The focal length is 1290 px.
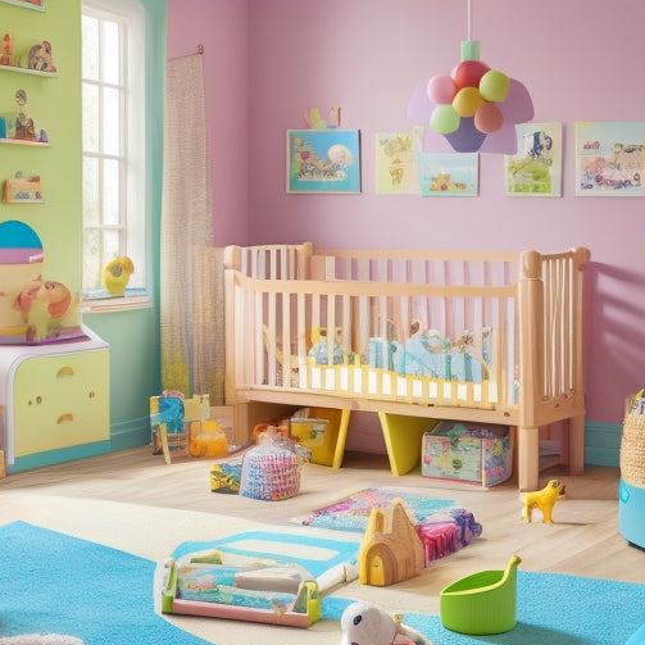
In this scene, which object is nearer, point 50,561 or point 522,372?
point 50,561

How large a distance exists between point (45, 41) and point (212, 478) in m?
1.92

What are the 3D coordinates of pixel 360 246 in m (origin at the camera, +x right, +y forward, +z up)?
(0.19, 6.31, 0.37)

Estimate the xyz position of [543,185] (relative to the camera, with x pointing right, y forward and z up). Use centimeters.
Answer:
(98, 577, 61)

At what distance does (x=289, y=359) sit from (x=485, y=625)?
2.54 m

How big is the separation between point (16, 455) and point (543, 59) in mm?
2840

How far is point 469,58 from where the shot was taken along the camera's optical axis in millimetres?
4901

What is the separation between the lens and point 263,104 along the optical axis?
259 inches

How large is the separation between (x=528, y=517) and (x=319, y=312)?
190 centimetres

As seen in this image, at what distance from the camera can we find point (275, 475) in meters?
4.81

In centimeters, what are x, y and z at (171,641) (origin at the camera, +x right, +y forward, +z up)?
(-37, 316, -79)

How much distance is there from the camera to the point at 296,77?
21.2 ft

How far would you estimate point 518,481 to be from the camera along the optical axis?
5156mm

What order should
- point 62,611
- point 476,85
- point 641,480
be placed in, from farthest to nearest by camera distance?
point 476,85
point 641,480
point 62,611

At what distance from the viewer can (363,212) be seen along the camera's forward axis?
628 cm

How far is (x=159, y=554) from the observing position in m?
3.99

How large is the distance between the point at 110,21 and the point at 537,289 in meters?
2.35

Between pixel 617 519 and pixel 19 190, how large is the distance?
2657 mm

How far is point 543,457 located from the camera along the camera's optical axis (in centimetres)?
561

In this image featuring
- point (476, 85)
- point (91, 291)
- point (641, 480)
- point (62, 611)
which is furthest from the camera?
point (91, 291)

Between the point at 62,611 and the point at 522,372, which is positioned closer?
the point at 62,611

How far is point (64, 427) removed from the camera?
17.5ft

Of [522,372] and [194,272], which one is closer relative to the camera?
[522,372]
